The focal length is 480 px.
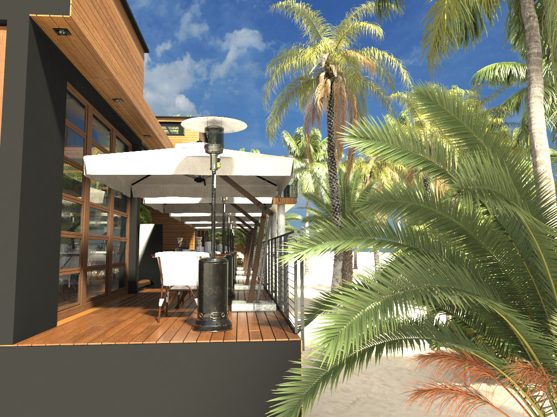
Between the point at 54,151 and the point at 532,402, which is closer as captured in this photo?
the point at 532,402

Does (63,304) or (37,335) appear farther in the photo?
(63,304)

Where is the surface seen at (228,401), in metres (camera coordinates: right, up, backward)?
(-0.44, -1.79, -4.26)

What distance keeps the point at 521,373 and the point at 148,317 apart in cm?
402

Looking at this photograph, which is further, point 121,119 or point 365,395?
point 365,395

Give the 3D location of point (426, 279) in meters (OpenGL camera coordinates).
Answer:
(1.05, -0.57, -3.44)

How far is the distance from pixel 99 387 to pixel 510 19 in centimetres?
1443

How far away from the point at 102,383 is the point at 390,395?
6144 mm

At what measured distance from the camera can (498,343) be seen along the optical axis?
14.8ft

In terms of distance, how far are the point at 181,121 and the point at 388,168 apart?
12833mm

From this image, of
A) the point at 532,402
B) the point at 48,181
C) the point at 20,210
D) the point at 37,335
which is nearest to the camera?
the point at 532,402

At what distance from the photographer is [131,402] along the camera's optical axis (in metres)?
4.19

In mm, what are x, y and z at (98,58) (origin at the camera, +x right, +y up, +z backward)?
(-2049, 1598, -5481)

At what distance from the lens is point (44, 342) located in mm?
4232

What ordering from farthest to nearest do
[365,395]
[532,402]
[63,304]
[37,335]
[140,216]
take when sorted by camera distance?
[140,216], [365,395], [63,304], [37,335], [532,402]

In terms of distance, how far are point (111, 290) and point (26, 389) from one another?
3.73 meters

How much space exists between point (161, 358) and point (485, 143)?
367cm

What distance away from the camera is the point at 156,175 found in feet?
24.8

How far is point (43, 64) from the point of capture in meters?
4.80

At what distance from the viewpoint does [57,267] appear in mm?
5186

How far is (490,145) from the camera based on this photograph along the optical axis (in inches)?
186

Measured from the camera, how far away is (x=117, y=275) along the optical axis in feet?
27.2

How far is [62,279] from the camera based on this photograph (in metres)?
5.73
